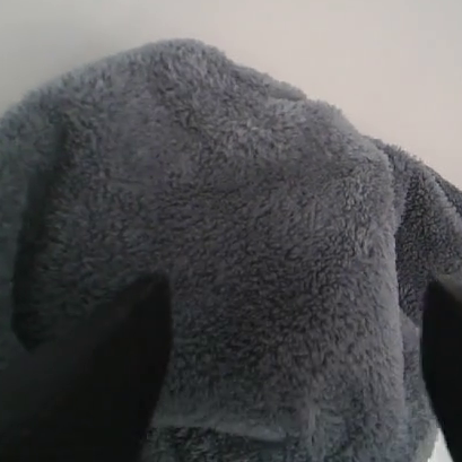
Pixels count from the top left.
Question: Quick one: gripper-relative move to the towel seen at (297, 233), all three components, in inches? Format: JSON Use signs: + is right and up and forward.
Answer: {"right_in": 0.0, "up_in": 0.2, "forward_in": 1.7}

